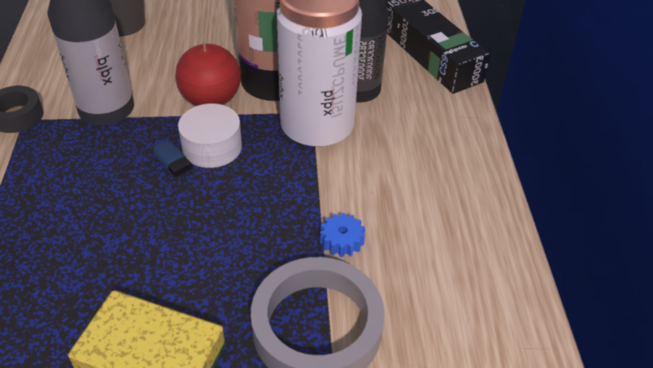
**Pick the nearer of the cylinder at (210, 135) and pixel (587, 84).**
The cylinder at (210, 135).

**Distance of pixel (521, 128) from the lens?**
1.240 metres.

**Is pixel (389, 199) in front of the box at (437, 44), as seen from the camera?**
Yes.

